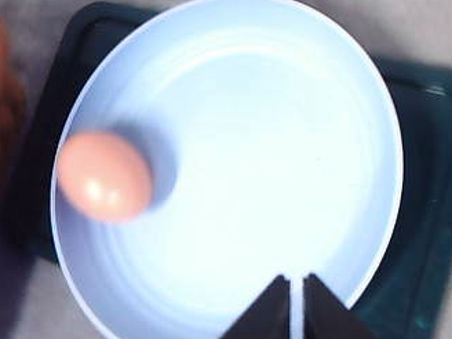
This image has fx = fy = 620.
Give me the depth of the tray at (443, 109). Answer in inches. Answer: 12.5
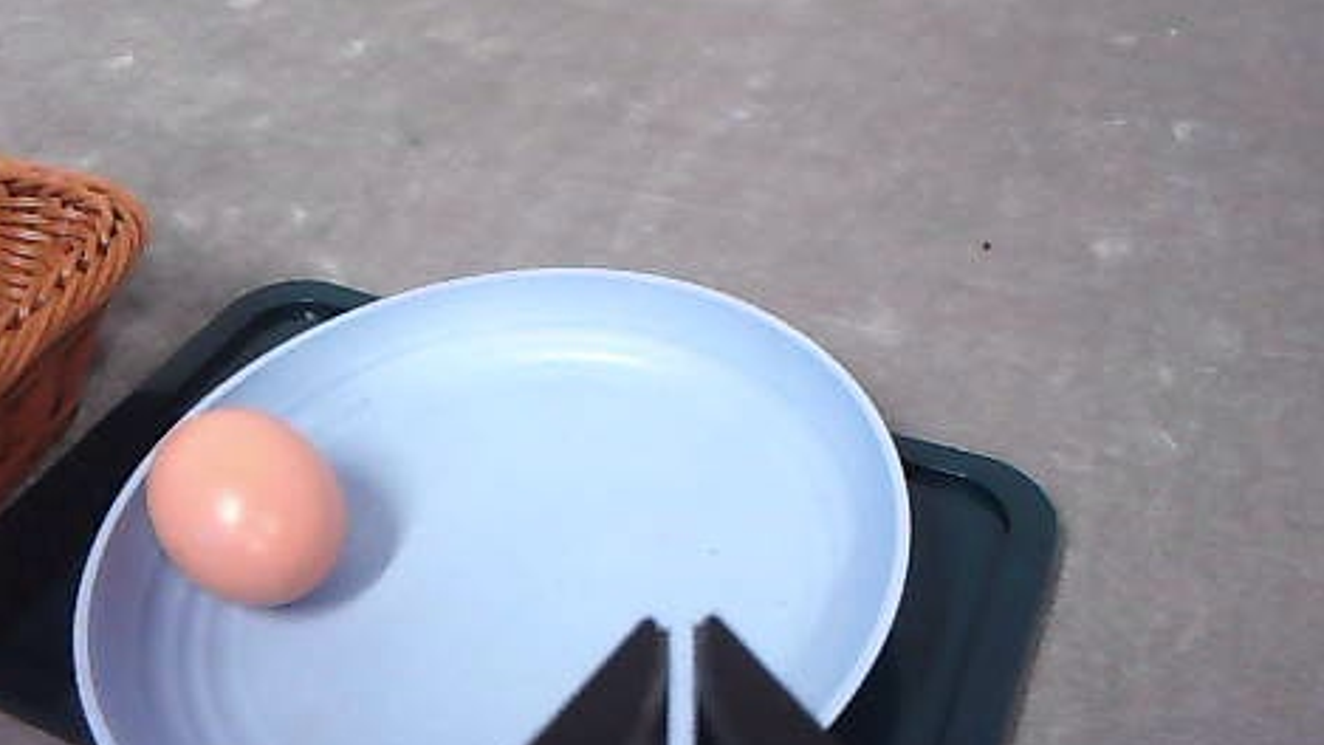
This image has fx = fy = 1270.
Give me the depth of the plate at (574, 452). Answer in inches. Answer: 14.0
